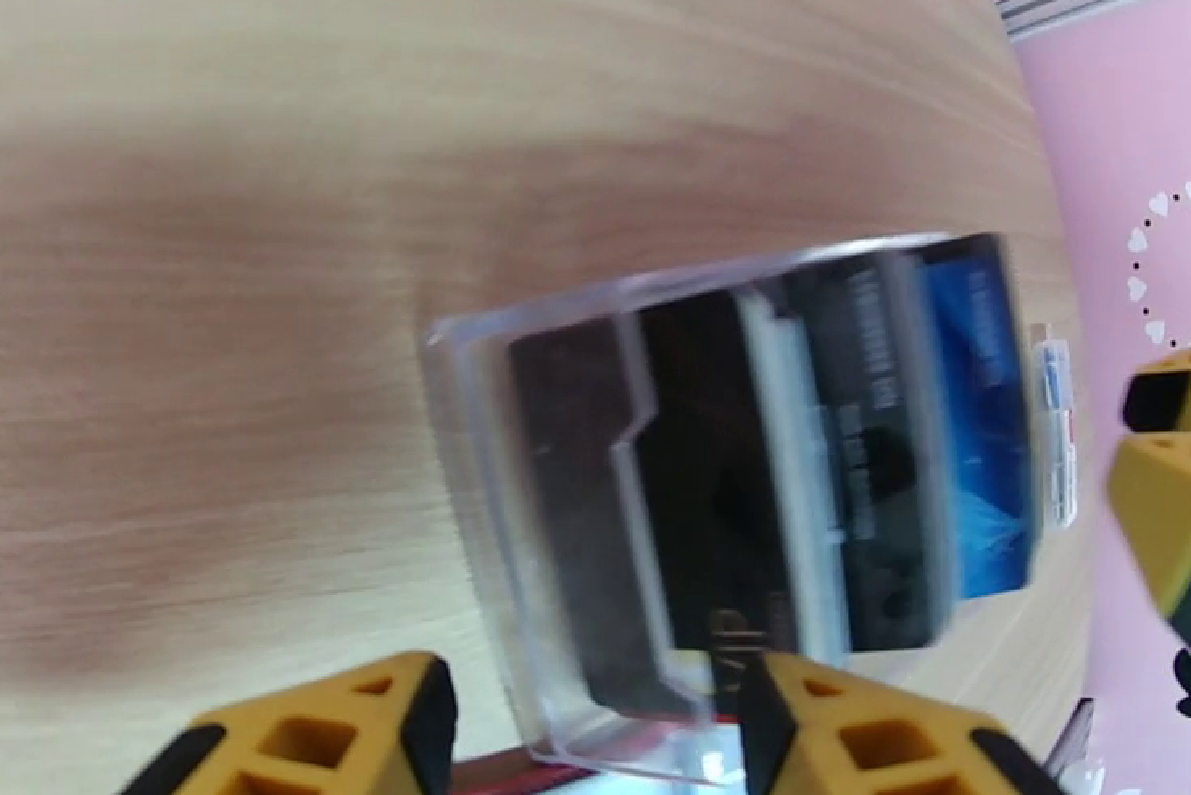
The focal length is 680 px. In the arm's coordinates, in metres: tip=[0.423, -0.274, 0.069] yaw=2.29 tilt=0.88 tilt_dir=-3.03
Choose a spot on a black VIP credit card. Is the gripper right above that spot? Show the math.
Black VIP credit card: at (856, 303)
Where the gripper would land: (449, 618)
Offset right in the picture ≈ 0.053 m
Offset up in the picture ≈ 0.064 m
Picture right, in the arm's axes = (cos(yaw), sin(yaw)) = (cos(2.29), sin(2.29)) = (-0.659, 0.752)
Picture up, in the arm's axes = (-sin(yaw), cos(yaw)) = (-0.752, -0.659)
Move = offset right · picture right + offset up · picture up = 0.053 · (-0.659, 0.752) + 0.064 · (-0.752, -0.659) = (-0.083, -0.002) m
Goal = tip + move = (0.423, -0.274) + (-0.083, -0.002) = (0.340, -0.276) m
Distance to move = √((-0.083)² + (-0.002)²) = 0.083 m
Lined up (within 0.02 m)? 0.083 ≥ 0.02, so no
